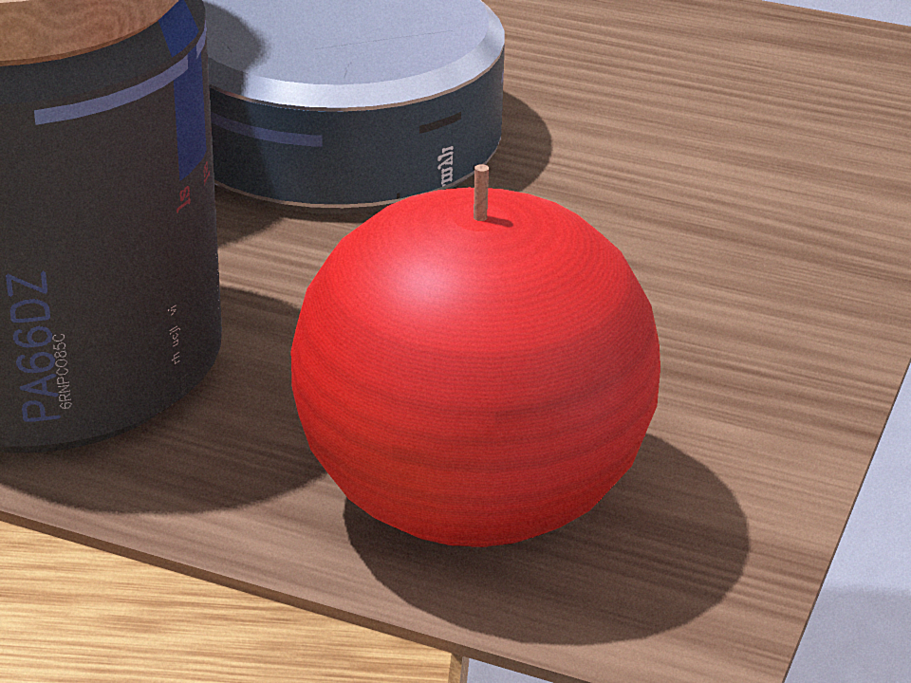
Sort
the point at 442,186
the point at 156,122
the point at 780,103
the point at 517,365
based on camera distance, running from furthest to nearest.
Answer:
the point at 780,103 → the point at 442,186 → the point at 156,122 → the point at 517,365

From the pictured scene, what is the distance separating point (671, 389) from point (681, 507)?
4.1 cm

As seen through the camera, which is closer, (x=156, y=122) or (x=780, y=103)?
(x=156, y=122)

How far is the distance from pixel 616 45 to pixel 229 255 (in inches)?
6.22

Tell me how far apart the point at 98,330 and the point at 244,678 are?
0.077 meters

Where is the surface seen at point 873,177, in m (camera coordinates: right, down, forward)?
(0.107, -0.042, 0.510)

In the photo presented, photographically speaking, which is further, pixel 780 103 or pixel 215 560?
pixel 780 103

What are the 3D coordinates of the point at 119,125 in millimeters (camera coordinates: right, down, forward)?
(-62, -40, 367)

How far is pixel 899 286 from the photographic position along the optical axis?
46.5cm

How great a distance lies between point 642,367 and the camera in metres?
0.359

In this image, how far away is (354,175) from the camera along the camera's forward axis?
1.569 ft

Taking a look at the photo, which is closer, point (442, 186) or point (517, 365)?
point (517, 365)

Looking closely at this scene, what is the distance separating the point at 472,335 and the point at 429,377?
10 millimetres

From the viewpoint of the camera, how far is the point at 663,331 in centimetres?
44.7

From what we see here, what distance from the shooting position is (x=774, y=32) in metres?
0.584

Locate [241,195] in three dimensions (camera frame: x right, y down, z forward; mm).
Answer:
(-53, -36, 491)

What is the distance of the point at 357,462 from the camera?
1.165 feet

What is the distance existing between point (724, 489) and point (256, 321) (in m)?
0.115

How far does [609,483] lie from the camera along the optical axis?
0.364 metres

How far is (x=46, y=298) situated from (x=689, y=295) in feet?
0.509

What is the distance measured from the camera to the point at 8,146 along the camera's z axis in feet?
1.180

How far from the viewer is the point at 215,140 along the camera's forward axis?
1.590ft

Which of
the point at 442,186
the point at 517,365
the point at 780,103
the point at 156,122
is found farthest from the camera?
the point at 780,103
